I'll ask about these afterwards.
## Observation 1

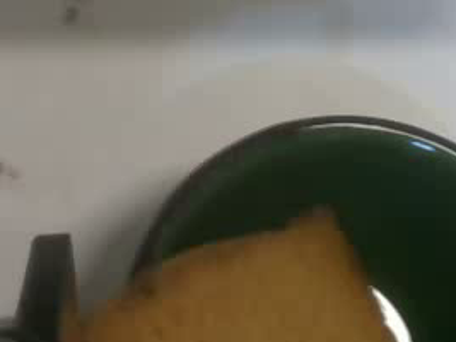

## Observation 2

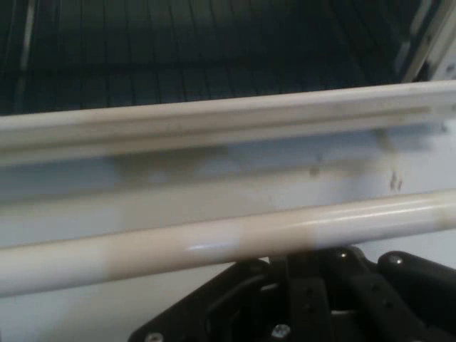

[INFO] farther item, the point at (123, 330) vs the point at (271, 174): point at (271, 174)
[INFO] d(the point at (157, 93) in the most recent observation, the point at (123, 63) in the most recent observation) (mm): 61
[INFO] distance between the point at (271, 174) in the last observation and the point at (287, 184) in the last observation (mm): 19
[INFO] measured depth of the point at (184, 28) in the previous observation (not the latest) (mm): 407
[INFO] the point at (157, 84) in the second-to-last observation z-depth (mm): 401
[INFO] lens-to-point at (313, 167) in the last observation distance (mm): 433
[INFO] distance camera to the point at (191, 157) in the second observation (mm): 427
